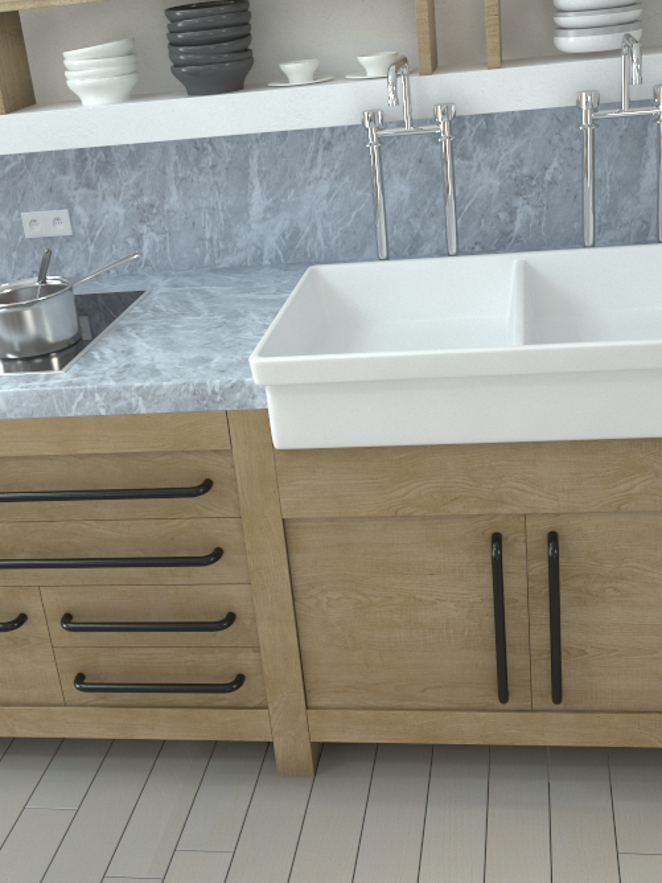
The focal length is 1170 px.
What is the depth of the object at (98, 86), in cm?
292.9
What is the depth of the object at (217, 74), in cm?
287.3
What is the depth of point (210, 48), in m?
2.804
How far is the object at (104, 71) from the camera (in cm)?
292.0
